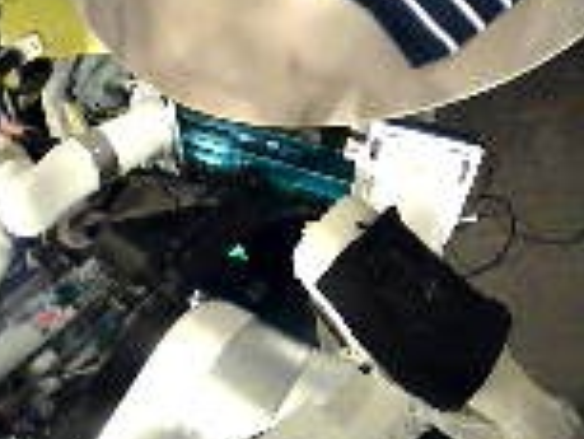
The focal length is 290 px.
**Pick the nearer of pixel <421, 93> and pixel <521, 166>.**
Pixel <421, 93>.

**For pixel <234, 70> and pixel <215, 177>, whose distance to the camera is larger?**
Pixel <215, 177>.

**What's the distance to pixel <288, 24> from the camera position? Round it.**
0.23 metres.

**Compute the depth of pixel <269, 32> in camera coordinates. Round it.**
0.24 metres.

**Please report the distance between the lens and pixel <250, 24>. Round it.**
0.25 metres.

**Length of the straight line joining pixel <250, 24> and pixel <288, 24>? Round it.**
0.05 metres.

